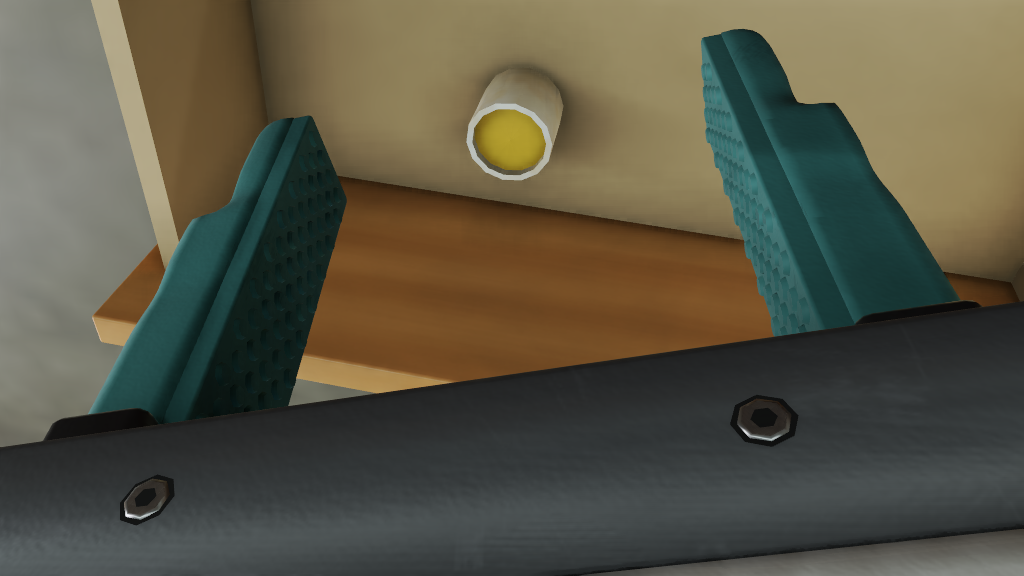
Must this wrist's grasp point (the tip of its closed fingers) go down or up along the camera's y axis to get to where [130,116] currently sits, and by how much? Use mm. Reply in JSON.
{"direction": "up", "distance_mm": 45}

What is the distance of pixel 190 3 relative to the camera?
372 millimetres

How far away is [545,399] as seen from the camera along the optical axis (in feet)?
0.22

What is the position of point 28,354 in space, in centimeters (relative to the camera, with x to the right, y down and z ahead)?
(-84.9, 11.7, 140.4)

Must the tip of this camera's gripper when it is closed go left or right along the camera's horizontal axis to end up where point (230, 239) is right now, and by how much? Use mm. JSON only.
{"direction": "left", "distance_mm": 42}

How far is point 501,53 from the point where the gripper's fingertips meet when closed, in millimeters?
287

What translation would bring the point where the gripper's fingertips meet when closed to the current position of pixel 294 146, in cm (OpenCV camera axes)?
(-3.8, 0.6, -1.0)

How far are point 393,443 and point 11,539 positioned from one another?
33mm

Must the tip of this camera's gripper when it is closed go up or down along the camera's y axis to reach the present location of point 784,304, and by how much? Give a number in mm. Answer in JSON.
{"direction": "down", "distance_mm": 33}

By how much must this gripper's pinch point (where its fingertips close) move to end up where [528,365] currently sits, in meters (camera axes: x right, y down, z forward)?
(0.008, 0.067, 0.227)

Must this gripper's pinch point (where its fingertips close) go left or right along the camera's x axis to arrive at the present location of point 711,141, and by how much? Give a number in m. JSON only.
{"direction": "right", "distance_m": 0.035}

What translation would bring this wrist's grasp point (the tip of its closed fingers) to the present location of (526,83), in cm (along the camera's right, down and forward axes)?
(0.8, -7.3, 25.7)

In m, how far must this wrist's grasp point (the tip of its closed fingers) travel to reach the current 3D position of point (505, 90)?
0.26

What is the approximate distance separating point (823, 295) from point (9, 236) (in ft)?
4.58

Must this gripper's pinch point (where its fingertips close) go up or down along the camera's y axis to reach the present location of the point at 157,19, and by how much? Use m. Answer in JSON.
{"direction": "up", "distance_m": 0.086}

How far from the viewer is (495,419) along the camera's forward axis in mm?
65

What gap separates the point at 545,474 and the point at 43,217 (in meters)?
1.33

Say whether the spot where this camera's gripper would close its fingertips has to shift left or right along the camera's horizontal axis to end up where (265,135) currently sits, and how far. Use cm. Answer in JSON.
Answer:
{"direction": "left", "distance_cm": 4.4}

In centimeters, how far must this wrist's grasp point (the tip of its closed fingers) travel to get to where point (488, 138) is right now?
26.2

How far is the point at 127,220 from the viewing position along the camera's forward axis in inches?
45.63
